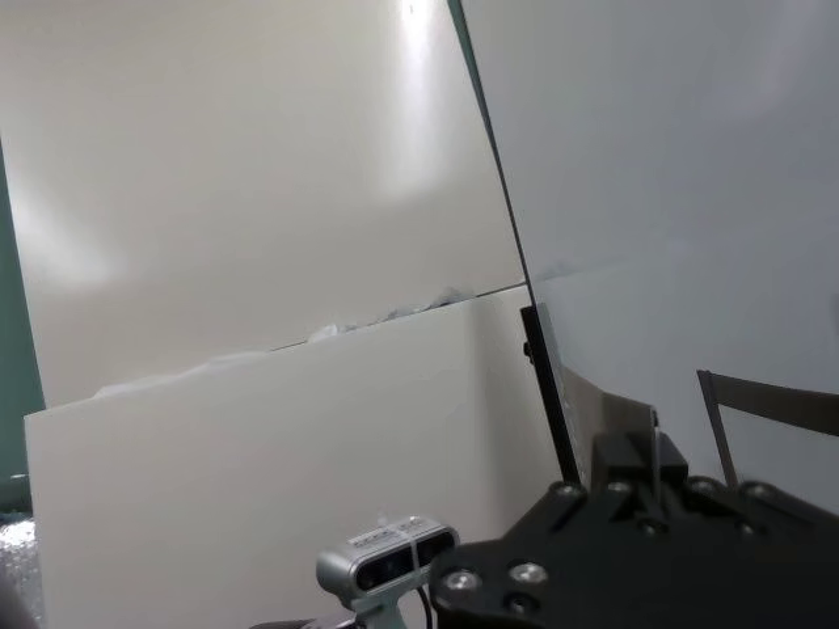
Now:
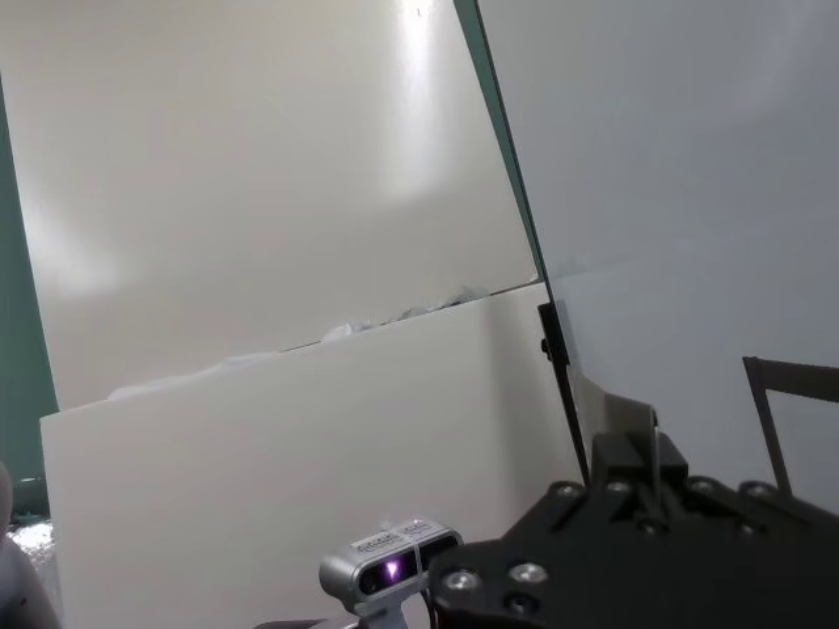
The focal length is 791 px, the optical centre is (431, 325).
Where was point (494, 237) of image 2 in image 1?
[484, 238]
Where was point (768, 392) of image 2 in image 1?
[719, 406]
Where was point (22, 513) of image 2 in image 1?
[8, 510]
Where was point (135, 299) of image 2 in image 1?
[124, 296]
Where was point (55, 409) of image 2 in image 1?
[42, 407]
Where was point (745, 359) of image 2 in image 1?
[699, 372]
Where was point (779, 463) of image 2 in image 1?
[731, 478]
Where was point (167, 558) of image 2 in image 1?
[148, 557]
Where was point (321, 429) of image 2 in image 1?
[305, 429]
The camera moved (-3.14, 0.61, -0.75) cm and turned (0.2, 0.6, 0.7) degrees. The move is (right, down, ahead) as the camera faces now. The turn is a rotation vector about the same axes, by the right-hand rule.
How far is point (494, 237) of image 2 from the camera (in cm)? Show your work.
In image 1: (484, 238)
Lens distortion: small
Corrected for the turn = (484, 238) rotated by (-0.2, -0.6, -0.7) degrees = (475, 240)
Shift in x = 475 - 494 = -19 px
Pixels from centre = 475 - 431 = 44 px
Depth = (focal length * move right - pixels from centre * move ahead) / shift = (791 * (-3.14) - 44 * (-0.75)) / (-19) = (-2483.74 - (-33)) / (-19) = -2450.74 / (-19) = 129.0 cm
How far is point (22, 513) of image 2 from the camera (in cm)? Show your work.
In image 1: (8, 510)
Lens distortion: small
Corrected for the turn = (8, 510) rotated by (-0.2, -0.6, -0.7) degrees = (-1, 519)
Shift in x = -1 - 22 = -23 px
Pixels from centre = -1 - 431 = -432 px
Depth = (focal length * move right - pixels from centre * move ahead) / shift = (791 * (-3.14) - (-432) * (-0.75)) / (-23) = (-2483.74 - 324) / (-23) = -2807.74 / (-23) = 122.1 cm
